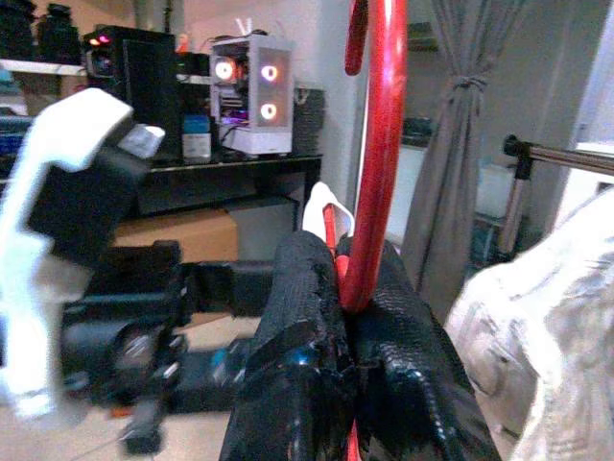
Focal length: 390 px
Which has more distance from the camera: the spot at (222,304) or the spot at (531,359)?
spot at (531,359)
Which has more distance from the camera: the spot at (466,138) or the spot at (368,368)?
spot at (466,138)
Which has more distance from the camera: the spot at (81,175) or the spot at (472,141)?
spot at (472,141)
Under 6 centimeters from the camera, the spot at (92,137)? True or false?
False.
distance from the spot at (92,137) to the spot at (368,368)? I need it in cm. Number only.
9.8
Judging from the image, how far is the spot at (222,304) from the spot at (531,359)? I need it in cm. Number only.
32.2
